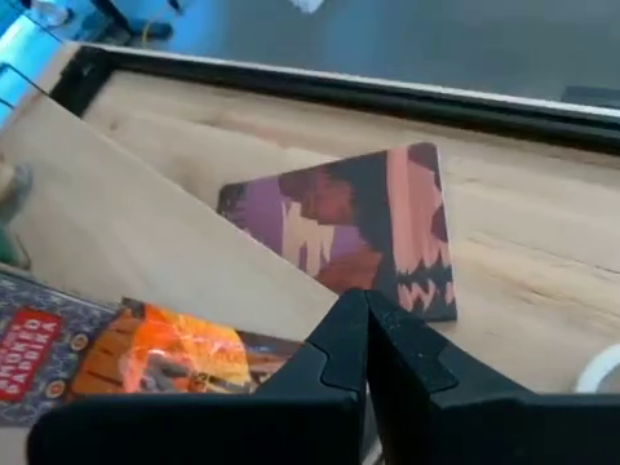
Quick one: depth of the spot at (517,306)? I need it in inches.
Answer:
11.6in
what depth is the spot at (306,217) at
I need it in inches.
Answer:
15.2in
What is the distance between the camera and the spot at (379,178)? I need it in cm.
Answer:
37.3cm
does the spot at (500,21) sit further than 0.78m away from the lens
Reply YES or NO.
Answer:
YES
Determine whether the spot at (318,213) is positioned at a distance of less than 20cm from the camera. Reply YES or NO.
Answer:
NO
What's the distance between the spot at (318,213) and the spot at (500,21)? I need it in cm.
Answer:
144.3cm
